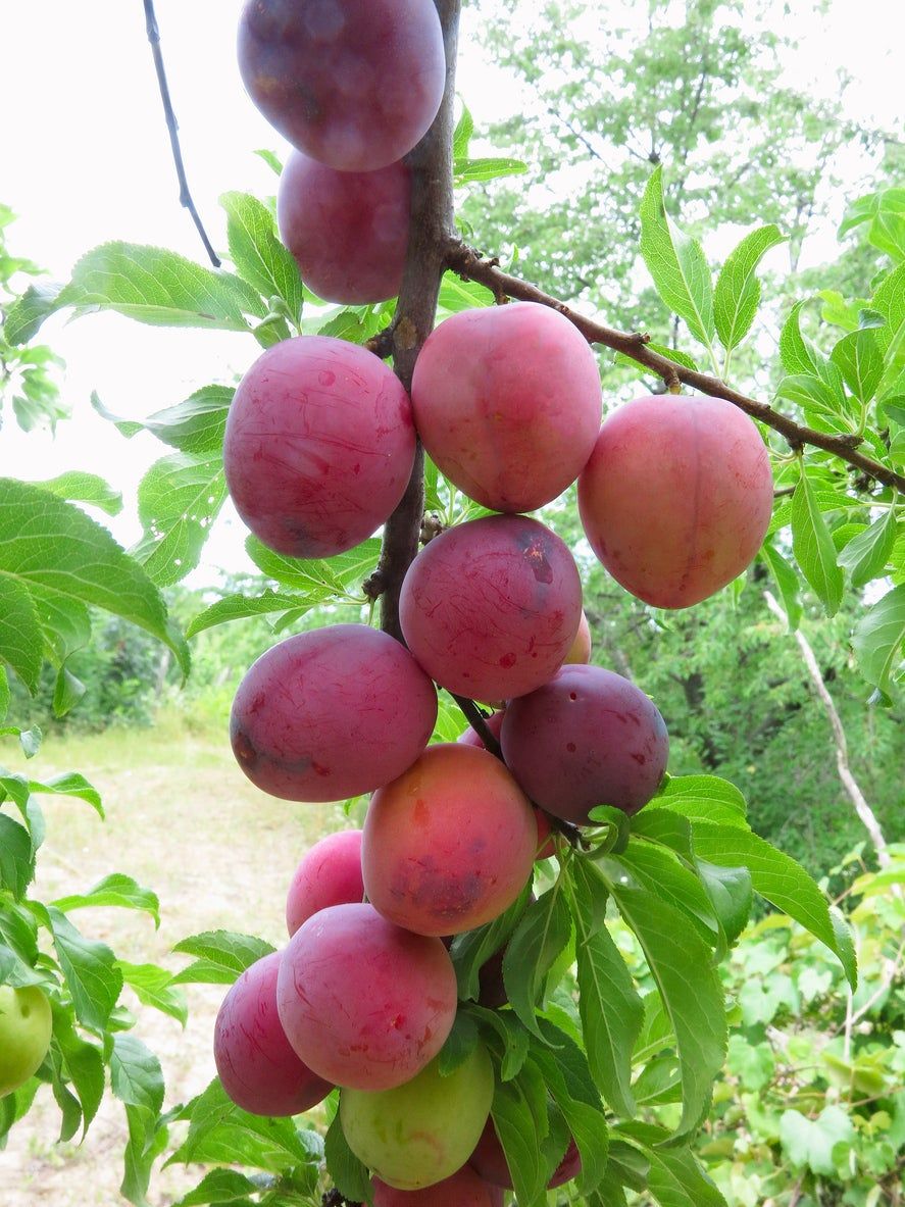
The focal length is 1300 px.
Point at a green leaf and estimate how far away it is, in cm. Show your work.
Location: (679, 987)
Opposite edges: (620, 861), (702, 1119)
Size in pixels = √((702 − 620)² + (1119 − 861)²) = 271 px
Actual size ≈ 5.9 cm
Distance = focal length × actual size ÷ size in pixels = 1300 × 5.9 ÷ 271 = 28.3 cm
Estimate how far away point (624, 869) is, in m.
0.30
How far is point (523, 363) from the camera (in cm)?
25.6
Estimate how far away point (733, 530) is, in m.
0.27
